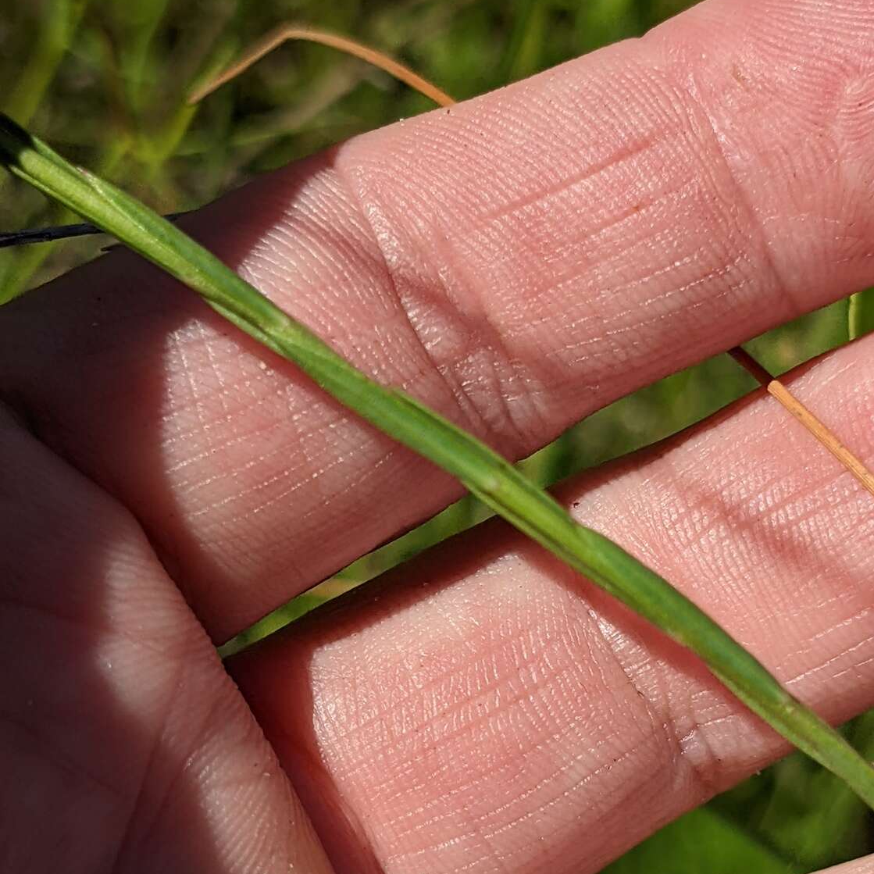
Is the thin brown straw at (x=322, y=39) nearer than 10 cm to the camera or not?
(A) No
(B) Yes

(A)

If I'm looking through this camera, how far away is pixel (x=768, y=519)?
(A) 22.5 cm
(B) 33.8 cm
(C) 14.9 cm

(C)

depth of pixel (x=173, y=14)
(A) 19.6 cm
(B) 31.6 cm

(A)

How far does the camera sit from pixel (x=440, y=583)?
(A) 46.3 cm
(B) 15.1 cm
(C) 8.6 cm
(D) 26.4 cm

(B)

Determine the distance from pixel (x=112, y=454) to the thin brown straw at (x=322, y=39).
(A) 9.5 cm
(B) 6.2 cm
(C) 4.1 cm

(C)

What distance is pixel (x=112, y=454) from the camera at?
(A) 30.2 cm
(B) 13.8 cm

(B)

